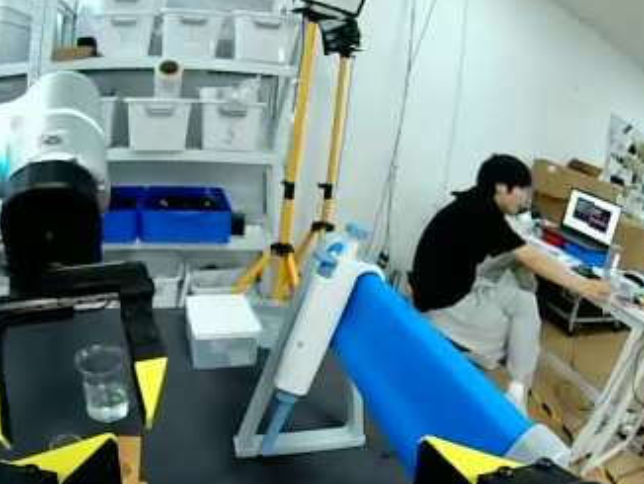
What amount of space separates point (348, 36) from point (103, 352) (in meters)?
1.827

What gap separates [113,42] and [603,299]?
233.3 centimetres

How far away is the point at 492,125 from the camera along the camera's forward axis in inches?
112.51

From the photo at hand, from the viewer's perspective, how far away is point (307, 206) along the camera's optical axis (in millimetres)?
2523

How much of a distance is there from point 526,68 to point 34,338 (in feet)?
11.344

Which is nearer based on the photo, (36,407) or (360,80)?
(36,407)

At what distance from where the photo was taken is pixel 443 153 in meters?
2.787

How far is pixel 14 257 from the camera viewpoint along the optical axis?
21.3 centimetres

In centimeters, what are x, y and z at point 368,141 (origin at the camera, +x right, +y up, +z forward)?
(29.8, 63.6, 257.4)

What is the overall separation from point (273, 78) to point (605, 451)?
2561 mm

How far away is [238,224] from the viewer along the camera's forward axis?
201.6 cm

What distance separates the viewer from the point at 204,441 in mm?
451

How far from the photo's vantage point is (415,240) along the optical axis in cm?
291.6

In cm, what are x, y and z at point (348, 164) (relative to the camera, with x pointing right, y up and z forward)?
(17.0, 48.2, 257.8)

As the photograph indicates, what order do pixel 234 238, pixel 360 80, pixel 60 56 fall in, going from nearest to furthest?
pixel 60 56 < pixel 234 238 < pixel 360 80

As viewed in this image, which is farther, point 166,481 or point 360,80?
point 360,80

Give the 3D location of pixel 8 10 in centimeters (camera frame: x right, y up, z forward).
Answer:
(-135.8, 113.8, 128.9)

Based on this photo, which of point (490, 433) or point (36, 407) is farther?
point (36, 407)

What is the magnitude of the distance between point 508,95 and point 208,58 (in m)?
2.255

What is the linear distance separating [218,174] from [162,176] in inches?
12.75

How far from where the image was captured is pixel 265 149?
222.6 centimetres

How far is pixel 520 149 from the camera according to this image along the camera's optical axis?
118.25 inches

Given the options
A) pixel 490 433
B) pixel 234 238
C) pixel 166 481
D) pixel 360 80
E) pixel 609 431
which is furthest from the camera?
pixel 360 80
